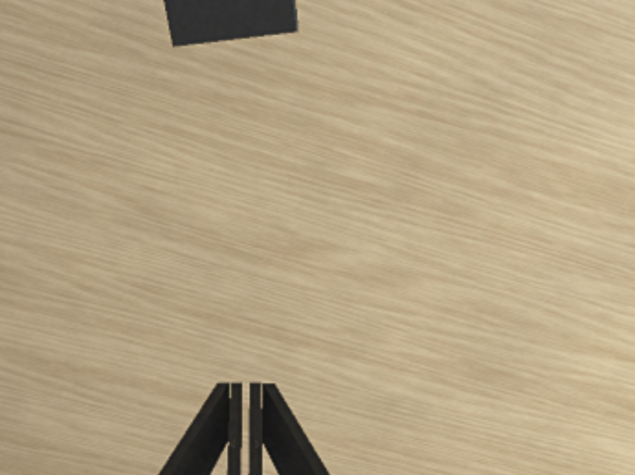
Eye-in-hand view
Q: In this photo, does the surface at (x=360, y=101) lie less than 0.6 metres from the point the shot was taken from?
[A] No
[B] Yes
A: B
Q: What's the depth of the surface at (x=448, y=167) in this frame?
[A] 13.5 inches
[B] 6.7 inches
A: A
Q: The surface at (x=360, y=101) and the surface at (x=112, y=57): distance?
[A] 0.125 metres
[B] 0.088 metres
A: B
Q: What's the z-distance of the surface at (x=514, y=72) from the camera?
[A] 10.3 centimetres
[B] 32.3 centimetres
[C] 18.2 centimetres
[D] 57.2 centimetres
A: B
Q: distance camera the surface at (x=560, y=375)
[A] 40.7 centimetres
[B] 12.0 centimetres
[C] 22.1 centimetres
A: A
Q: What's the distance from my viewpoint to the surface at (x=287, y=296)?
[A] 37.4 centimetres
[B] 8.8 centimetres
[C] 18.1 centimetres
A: A
